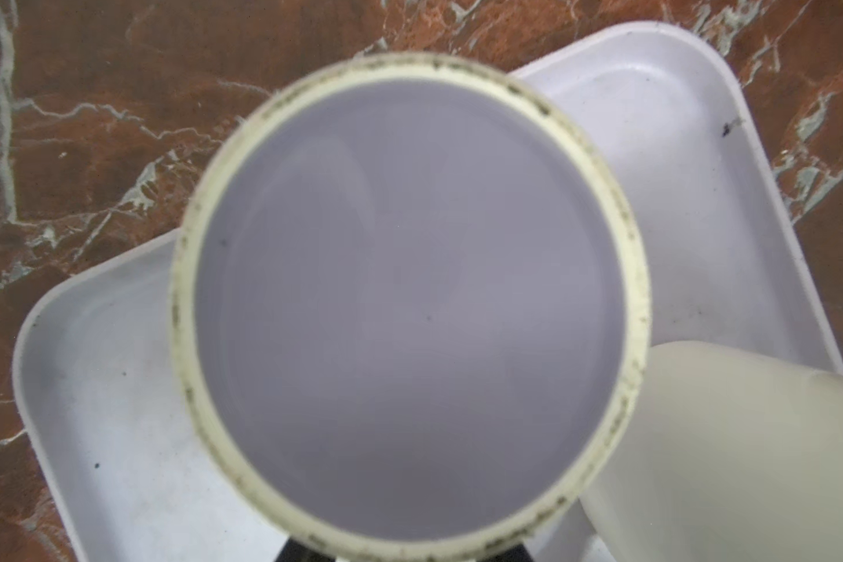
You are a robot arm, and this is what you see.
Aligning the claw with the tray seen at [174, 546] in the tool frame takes 91 millimetres to the left and 62 millimetres down.
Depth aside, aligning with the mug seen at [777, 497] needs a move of 71 millimetres to the right and 22 millimetres up.
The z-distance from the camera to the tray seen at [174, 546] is 152 millimetres.
